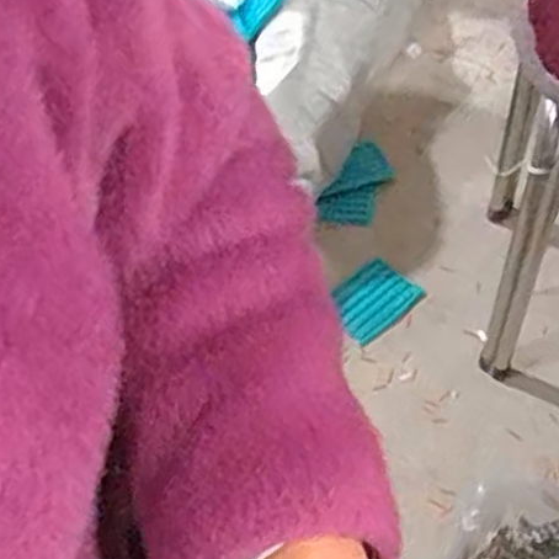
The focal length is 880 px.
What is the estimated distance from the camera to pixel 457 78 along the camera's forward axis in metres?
1.639

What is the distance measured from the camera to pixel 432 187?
146.9 centimetres

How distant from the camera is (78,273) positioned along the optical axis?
21.9 centimetres

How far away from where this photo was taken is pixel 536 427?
1.145 m

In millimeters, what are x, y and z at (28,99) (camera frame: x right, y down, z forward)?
(-47, -34, 187)

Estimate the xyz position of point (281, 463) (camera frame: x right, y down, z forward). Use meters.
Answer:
(0.001, 0.053, 0.251)

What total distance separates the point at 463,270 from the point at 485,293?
5.3 cm

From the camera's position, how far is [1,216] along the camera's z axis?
7.79 inches

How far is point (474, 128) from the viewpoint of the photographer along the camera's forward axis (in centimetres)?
146.5

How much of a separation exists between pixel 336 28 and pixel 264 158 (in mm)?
1101

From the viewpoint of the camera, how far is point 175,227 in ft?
0.992

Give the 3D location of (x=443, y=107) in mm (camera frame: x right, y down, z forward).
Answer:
(283, -290, 1531)

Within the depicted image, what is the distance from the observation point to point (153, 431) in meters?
0.280

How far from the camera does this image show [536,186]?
0.930m
